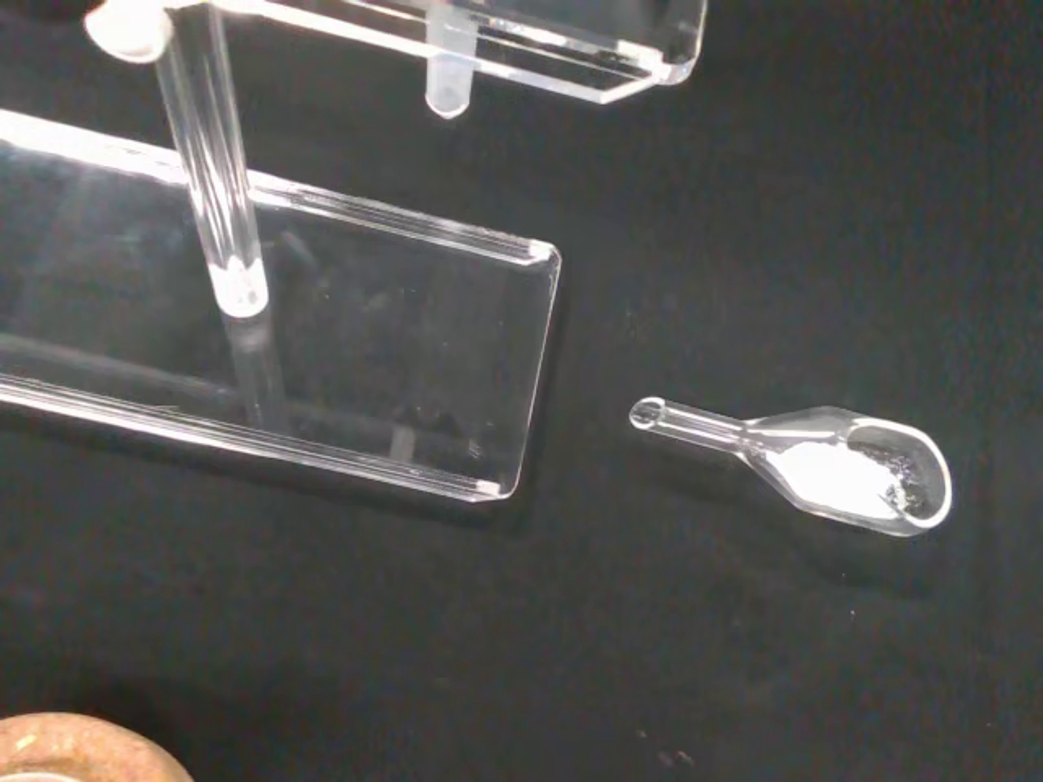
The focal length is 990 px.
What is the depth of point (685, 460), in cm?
33.1
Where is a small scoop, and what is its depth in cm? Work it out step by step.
Location: (874, 473)
Edge pixels: (633, 409), (951, 494)
Size in the image = sqrt((951 - 633)^2 + (494 - 409)^2) = 329 px
Physical size: about 10.5 cm
Depth = focal length * physical size / size in the image = 990 * 10.5 / 329 = 31.6 cm
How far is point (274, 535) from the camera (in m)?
0.30
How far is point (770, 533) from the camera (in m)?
0.33
